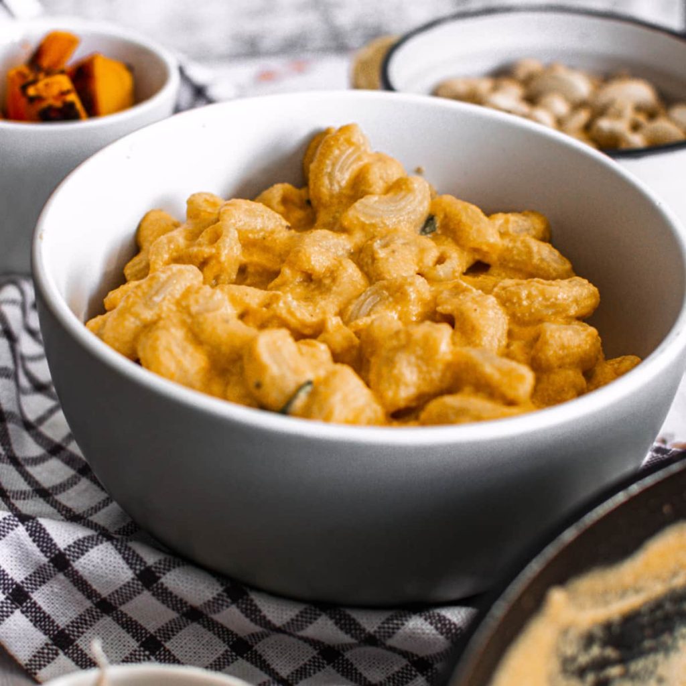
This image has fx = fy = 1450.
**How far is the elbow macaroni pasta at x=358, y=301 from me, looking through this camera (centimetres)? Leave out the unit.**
34.7

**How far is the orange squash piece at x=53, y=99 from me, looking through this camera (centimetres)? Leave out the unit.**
45.3

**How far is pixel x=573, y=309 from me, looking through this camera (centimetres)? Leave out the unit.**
35.4

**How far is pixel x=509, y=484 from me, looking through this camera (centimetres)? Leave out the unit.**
30.6

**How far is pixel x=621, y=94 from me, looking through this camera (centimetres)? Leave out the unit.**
53.6

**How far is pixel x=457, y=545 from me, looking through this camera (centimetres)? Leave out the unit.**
31.4

